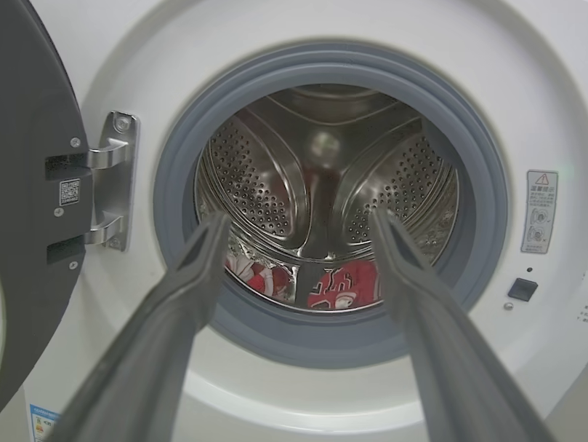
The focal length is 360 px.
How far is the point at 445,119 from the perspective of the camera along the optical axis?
29.2 centimetres

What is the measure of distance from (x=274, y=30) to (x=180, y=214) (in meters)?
0.193

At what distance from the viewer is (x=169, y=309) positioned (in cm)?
7.9

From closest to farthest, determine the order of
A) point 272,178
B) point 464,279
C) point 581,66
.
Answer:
point 581,66 < point 464,279 < point 272,178

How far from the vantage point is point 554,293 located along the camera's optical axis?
0.346 meters

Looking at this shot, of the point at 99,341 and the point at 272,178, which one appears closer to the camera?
the point at 99,341

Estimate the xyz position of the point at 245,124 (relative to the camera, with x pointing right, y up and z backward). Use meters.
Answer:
(-0.095, 0.187, -0.691)

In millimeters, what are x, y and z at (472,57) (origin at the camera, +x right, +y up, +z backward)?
(141, 129, -272)

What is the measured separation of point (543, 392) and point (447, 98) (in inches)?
13.16

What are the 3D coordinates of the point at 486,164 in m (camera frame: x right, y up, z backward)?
(0.168, 0.049, -0.306)

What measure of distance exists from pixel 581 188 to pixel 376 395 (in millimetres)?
310

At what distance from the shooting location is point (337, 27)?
27.5 cm

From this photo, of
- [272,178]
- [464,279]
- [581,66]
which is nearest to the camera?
[581,66]

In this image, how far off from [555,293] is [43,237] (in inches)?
18.13

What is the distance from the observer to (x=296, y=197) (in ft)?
2.455

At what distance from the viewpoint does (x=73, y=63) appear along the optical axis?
29.2 centimetres

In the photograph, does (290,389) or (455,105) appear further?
(290,389)

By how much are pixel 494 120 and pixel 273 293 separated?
37.5cm

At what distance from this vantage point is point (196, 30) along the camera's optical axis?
0.946 ft

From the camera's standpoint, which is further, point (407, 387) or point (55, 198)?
point (407, 387)

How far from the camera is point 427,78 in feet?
0.924

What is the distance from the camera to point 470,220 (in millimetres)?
343

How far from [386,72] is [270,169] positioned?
46.2 cm
